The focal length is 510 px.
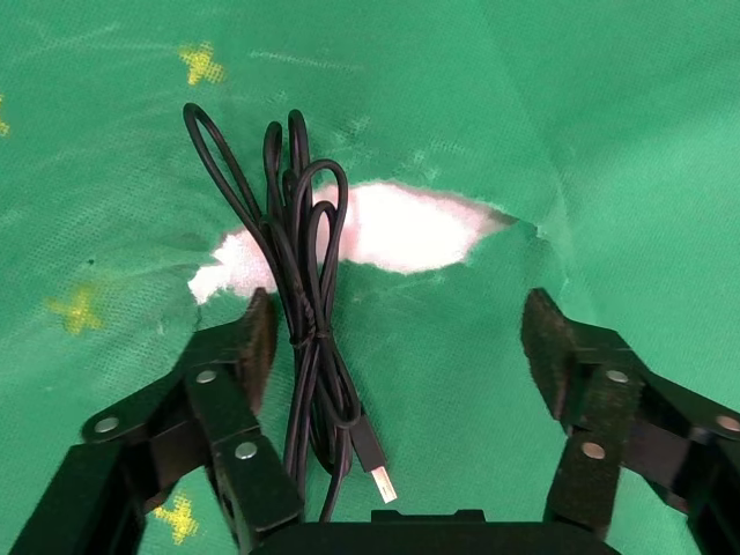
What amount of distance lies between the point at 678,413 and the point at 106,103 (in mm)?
175

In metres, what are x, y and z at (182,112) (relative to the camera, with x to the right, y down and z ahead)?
(-0.060, -0.052, 0.160)

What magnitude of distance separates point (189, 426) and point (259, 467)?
0.097ft

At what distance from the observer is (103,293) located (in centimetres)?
15.7

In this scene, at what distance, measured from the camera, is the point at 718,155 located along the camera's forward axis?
7.17 inches

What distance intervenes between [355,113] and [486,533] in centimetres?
13.4

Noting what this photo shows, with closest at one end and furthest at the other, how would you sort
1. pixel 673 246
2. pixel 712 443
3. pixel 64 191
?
1. pixel 712 443
2. pixel 64 191
3. pixel 673 246

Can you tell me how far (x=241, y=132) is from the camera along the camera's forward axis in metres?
0.162

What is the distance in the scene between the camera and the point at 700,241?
181mm

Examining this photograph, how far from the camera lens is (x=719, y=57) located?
0.597 ft

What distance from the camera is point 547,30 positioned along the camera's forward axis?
0.174m

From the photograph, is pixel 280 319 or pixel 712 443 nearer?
pixel 712 443

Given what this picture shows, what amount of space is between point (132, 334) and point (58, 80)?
0.271 feet

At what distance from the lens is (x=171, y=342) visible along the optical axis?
0.524ft

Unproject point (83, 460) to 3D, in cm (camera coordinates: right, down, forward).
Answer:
(-5.0, 3.2, 8.7)

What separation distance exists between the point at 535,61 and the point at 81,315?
172 mm

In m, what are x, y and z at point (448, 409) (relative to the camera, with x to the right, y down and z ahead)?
(0.026, 0.045, 0.171)

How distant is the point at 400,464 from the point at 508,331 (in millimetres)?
58

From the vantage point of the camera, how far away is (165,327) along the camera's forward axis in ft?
0.523

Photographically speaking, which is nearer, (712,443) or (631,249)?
(712,443)

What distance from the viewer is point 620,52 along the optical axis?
0.177 metres

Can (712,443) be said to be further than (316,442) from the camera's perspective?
No

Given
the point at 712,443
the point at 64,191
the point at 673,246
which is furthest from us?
the point at 673,246
